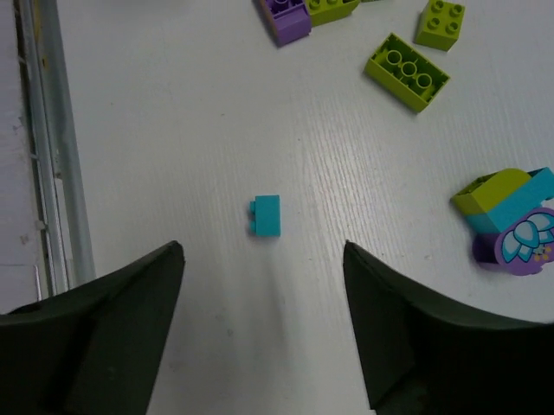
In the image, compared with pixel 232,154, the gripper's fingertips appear lower.
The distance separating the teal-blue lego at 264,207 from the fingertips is 5 in.
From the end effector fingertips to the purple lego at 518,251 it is 9 in.
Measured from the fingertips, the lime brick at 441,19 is 11 in away.
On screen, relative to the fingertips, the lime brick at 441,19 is higher.
